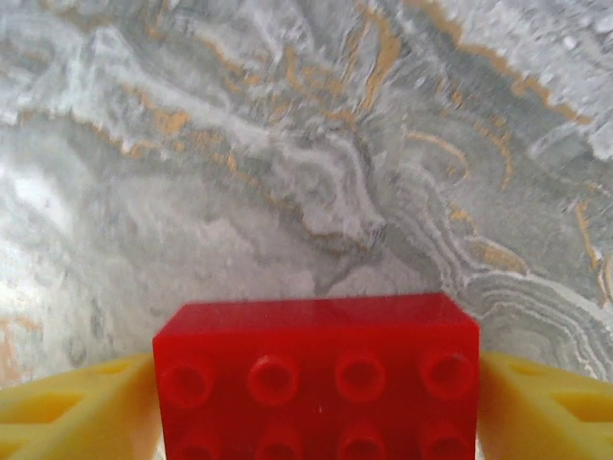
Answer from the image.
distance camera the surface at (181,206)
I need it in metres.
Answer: 0.087 metres.
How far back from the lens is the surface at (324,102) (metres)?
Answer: 0.084 metres.
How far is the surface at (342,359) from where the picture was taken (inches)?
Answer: 2.8 inches.
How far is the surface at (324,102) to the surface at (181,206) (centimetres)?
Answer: 4.0 centimetres.
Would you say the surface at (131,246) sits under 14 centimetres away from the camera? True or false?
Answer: True.
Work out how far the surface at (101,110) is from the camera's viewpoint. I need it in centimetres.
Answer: 8.4 centimetres.
